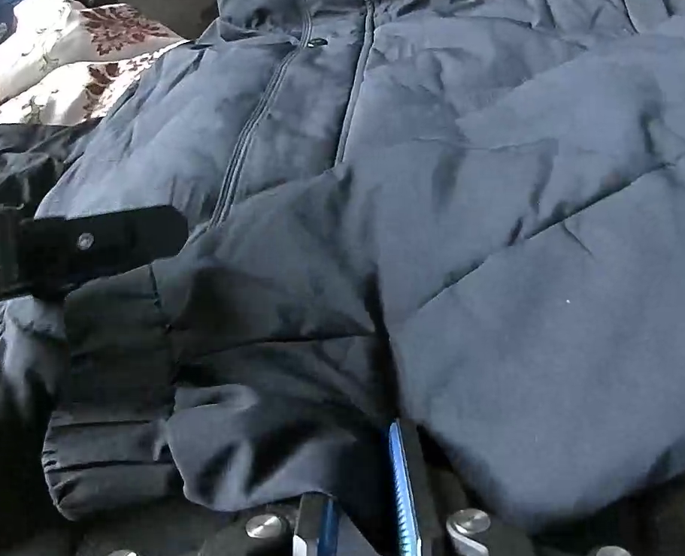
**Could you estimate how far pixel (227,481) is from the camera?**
Roughly 4.5 inches from the viewpoint.

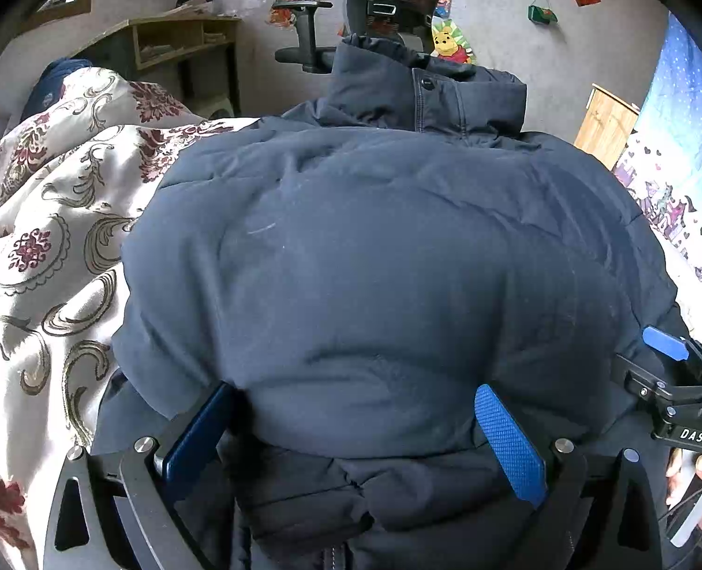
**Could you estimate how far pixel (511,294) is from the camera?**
Roughly 4.0 inches from the viewpoint.

